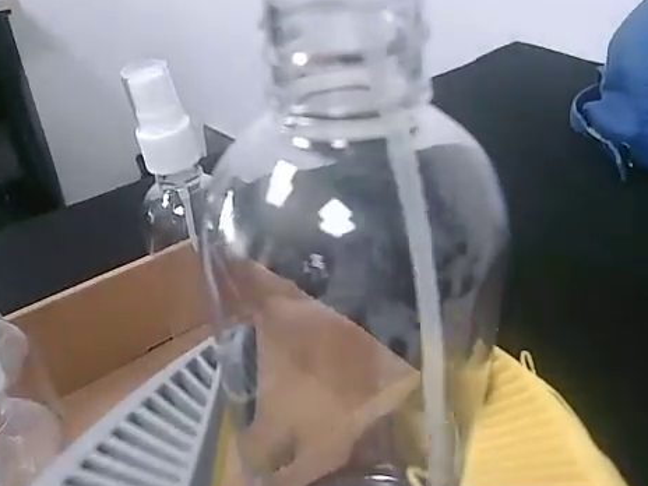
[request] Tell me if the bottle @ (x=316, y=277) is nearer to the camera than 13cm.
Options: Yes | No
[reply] Yes
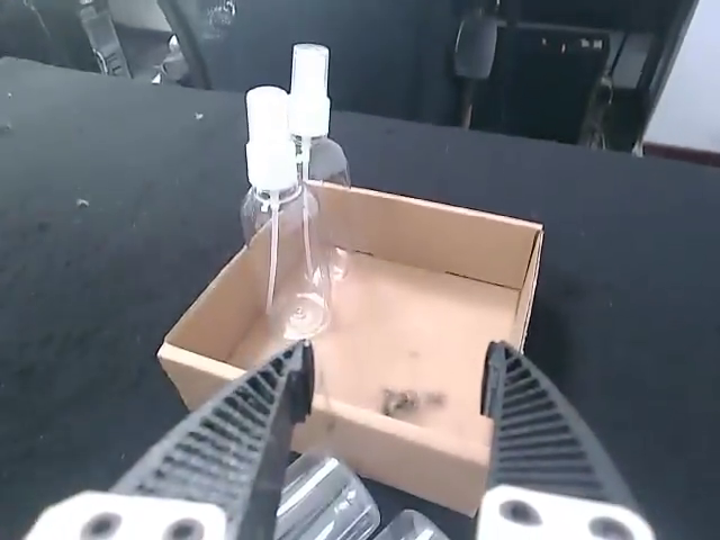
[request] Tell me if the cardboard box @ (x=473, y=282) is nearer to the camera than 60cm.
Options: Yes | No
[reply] Yes
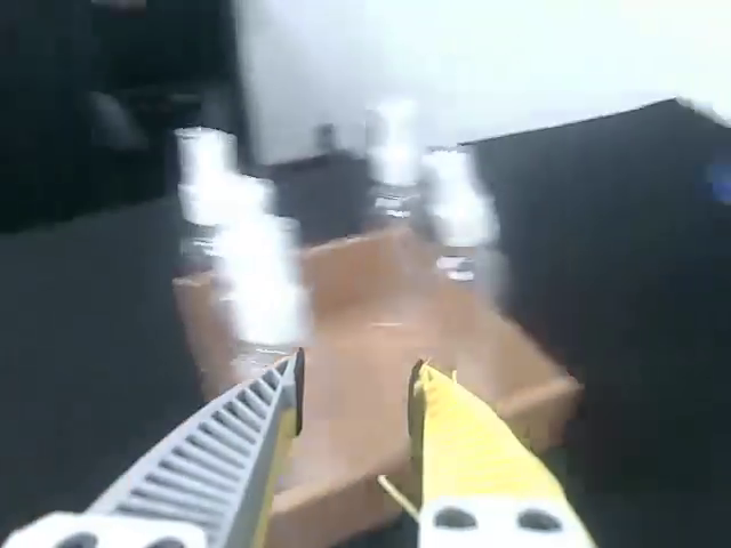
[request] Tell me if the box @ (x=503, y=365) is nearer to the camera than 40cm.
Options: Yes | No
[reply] Yes
